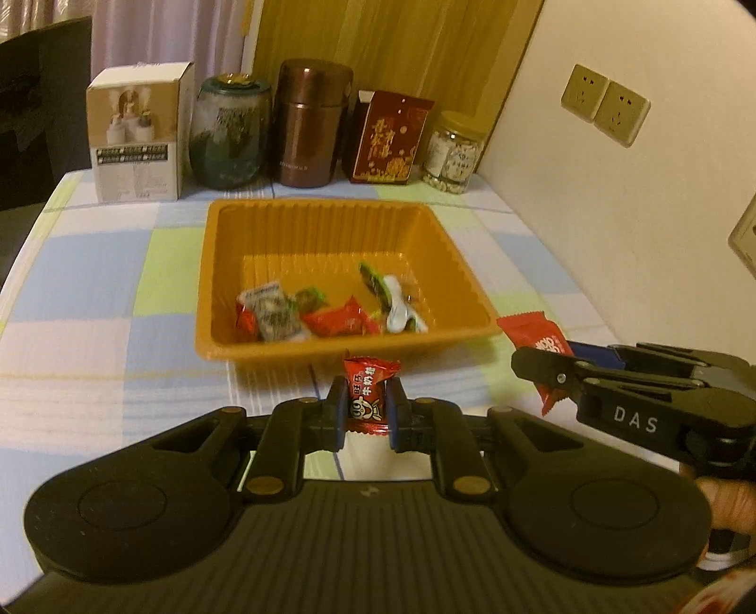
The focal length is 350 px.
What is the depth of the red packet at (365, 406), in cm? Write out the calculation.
True size ≈ 3.3 cm
Edges: (361, 432), (373, 358)
Size in the image = sqrt((373 - 361)^2 + (432 - 358)^2) = 75 px
Distance from the camera = focal length * true size / size in the image = 350 * 3.3 / 75 = 15.4 cm
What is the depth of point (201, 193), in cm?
46.5
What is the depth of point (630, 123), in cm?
38.4
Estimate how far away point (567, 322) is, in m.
0.459
